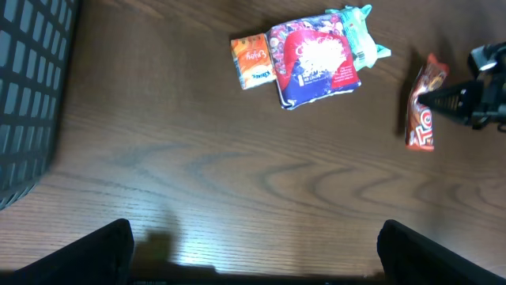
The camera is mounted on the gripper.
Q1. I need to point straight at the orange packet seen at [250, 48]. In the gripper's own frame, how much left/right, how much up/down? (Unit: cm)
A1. left 0.7 centimeters; up 3.0 centimeters

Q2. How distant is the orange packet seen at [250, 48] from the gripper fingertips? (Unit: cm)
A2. 33.9 centimeters

